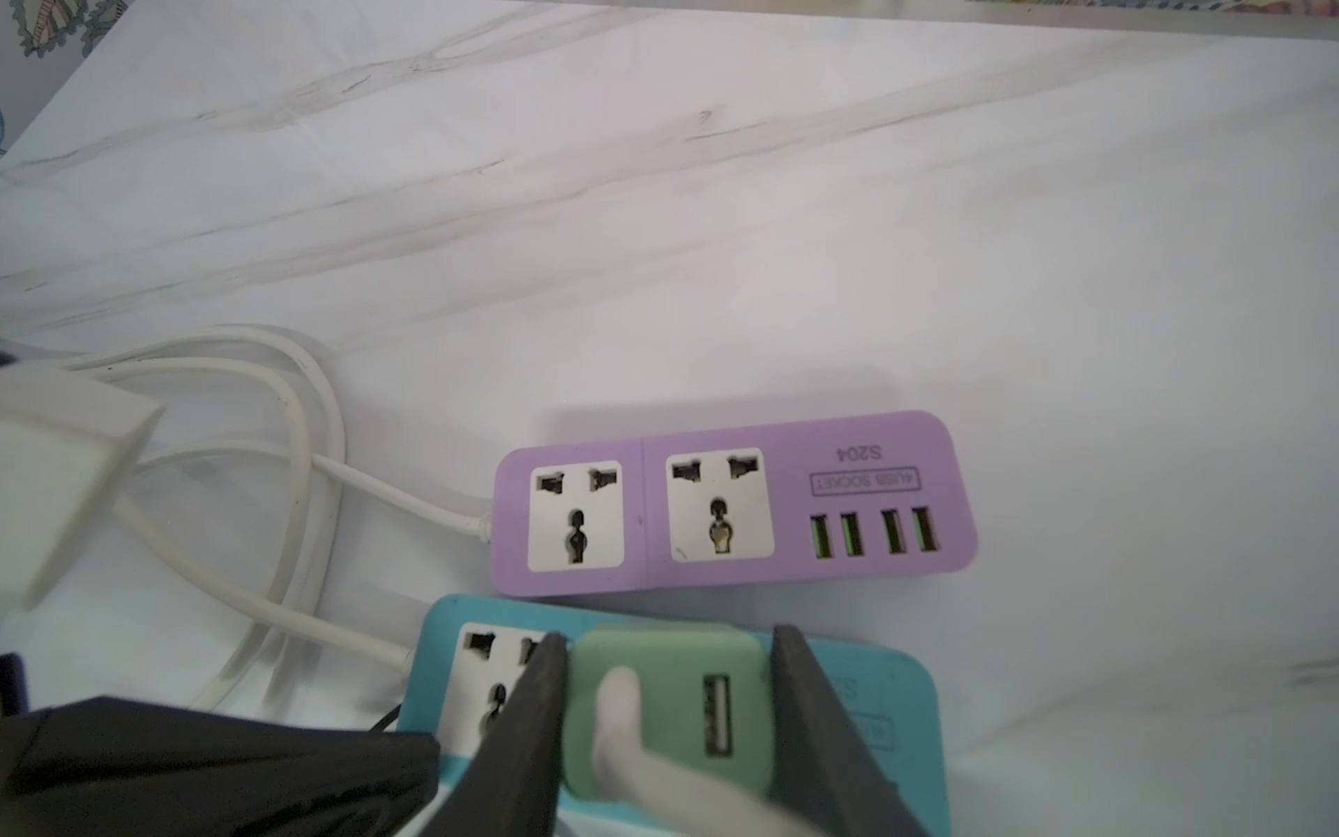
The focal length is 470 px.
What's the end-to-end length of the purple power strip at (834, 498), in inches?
About 6.1 in, I think.
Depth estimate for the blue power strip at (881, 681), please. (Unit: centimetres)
I'd estimate 13.1 cm.
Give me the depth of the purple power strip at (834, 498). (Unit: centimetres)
Roughly 15.0 cm from the viewpoint.
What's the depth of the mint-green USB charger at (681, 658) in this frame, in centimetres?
I'd estimate 8.9 cm.
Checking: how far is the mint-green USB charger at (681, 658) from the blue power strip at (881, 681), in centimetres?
About 7.7 cm.
